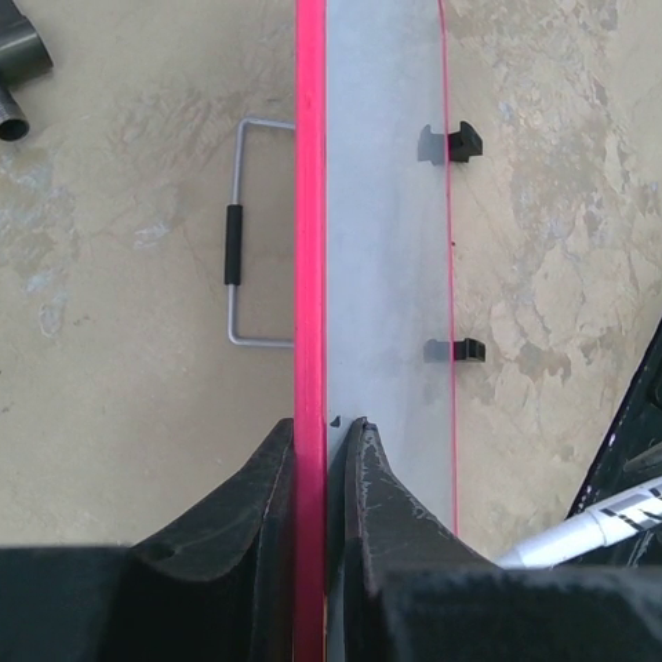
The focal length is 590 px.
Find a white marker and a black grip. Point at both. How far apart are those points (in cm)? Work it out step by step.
White marker: at (622, 516), depth ~ 14.5 cm
Black grip: at (233, 255), depth ~ 38.2 cm
Difference across the image ~ 17.4 cm
Depth difference = 38.2 - 14.5 = 23.7 cm
Straight-line distance = sqrt(difference across the image**2 + depth difference**2) = sqrt(17.4**2 + 23.7**2) = 29.4 cm
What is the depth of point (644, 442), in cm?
46.4
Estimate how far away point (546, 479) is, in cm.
44.0
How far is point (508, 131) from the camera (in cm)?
46.2
